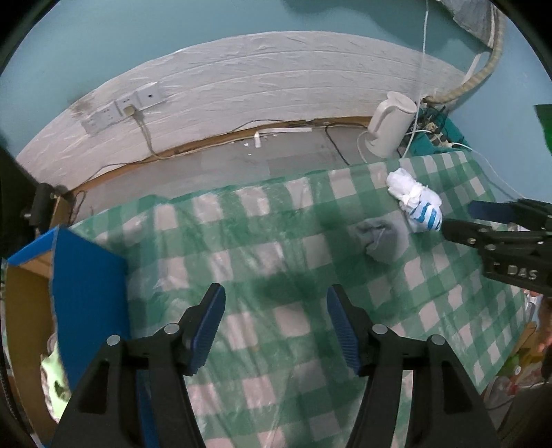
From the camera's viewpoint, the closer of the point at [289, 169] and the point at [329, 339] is the point at [329, 339].
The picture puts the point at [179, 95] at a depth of 53.0 cm.
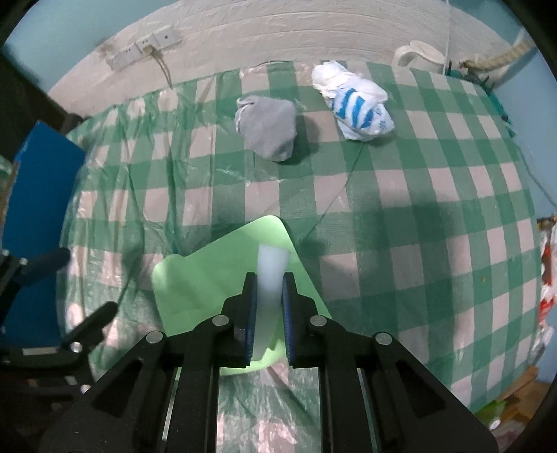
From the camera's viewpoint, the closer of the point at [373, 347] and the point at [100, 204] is the point at [373, 347].
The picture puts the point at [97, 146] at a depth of 21.2 cm.
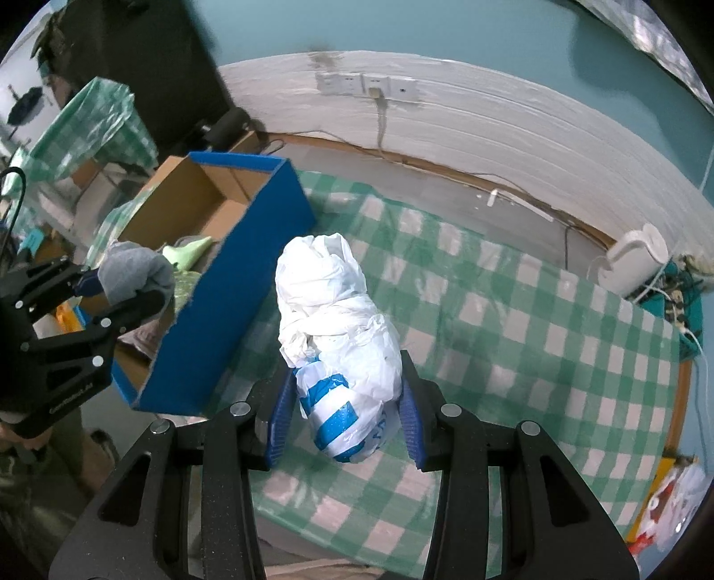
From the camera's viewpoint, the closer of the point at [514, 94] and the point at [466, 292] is the point at [466, 292].
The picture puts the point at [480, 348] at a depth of 27.4 cm.
